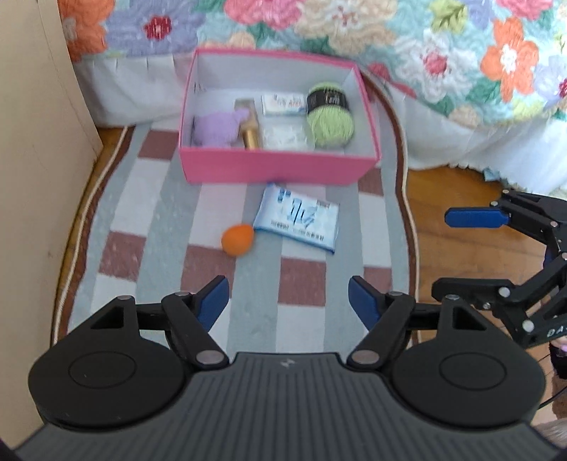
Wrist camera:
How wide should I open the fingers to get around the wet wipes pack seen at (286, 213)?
Around 69 millimeters across.
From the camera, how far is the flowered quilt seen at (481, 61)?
The flowered quilt sits about 264 millimeters away.
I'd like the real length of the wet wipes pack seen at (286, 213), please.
Estimated 122 millimeters.
